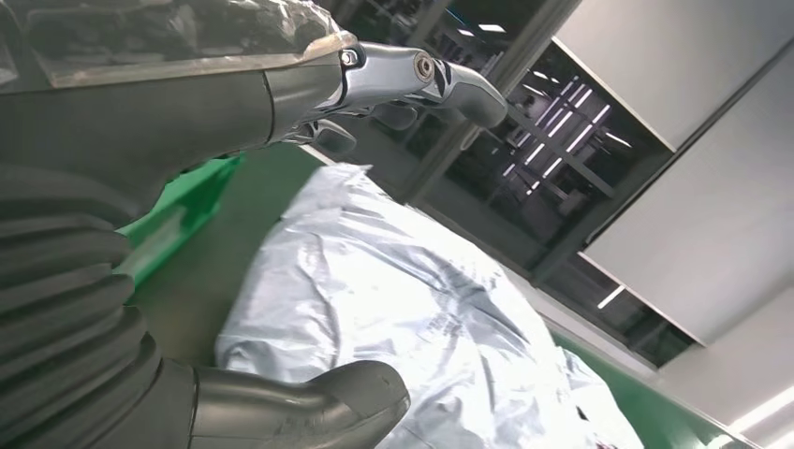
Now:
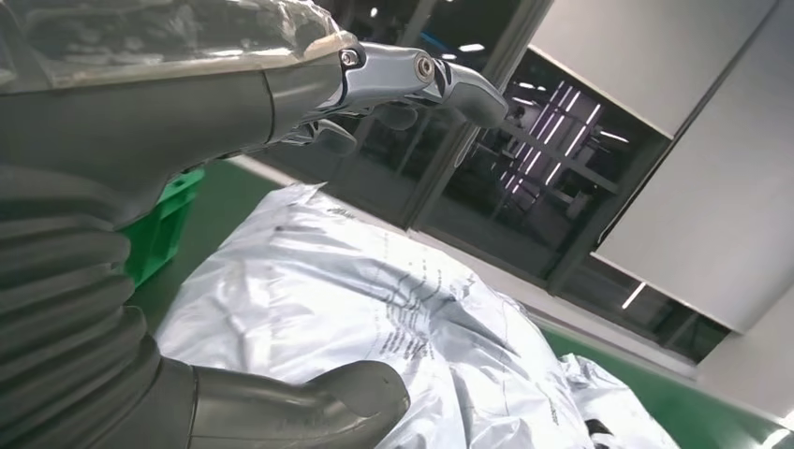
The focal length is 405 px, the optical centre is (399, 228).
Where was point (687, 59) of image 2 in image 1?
[703, 75]
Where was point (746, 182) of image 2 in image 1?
[736, 204]
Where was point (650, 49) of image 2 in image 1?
[669, 59]
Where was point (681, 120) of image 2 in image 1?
[686, 134]
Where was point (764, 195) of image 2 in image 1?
[750, 219]
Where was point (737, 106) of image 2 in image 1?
[742, 128]
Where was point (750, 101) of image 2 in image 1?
[755, 126]
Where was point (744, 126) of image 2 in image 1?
[745, 150]
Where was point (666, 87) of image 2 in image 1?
[677, 100]
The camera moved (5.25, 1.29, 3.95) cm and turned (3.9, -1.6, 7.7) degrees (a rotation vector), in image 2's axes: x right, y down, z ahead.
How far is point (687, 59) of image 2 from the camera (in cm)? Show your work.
In image 1: (703, 75)
Lens distortion: small
Without the rotation = (703, 75) rotated by (-3.9, 1.6, -7.7) degrees = (691, 63)
Parallax in x = 691 - 687 = 4 px, too small to triangulate
Estimated depth ≈ 258.1 cm
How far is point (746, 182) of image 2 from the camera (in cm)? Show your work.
In image 1: (736, 204)
Lens distortion: small
Without the rotation = (736, 204) rotated by (-3.9, 1.6, -7.7) degrees = (749, 185)
Parallax in x = 749 - 746 = 3 px, too small to triangulate
Estimated depth ≈ 278.9 cm
